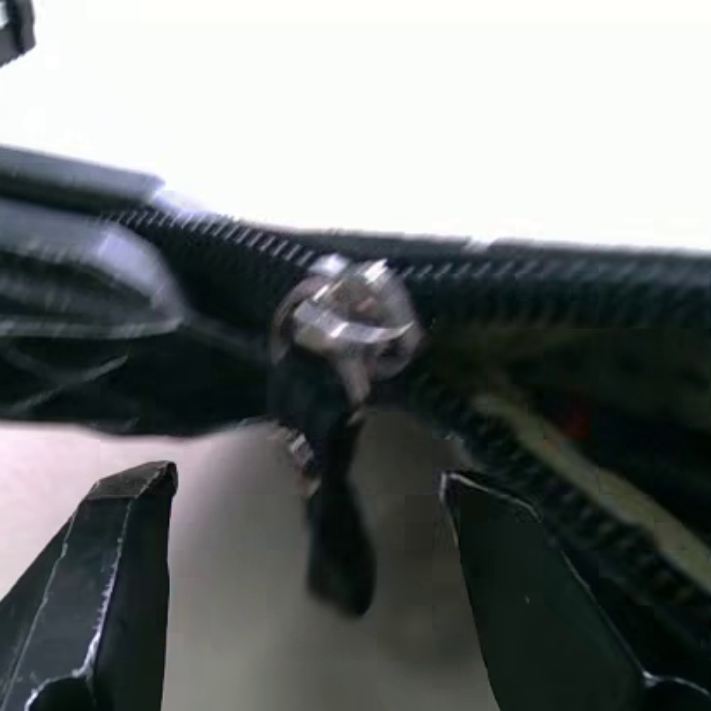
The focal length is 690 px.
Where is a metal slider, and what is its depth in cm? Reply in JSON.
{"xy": [348, 312], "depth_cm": 7.9}
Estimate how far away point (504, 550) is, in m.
0.084
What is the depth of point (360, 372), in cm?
8.0
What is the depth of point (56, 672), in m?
0.058
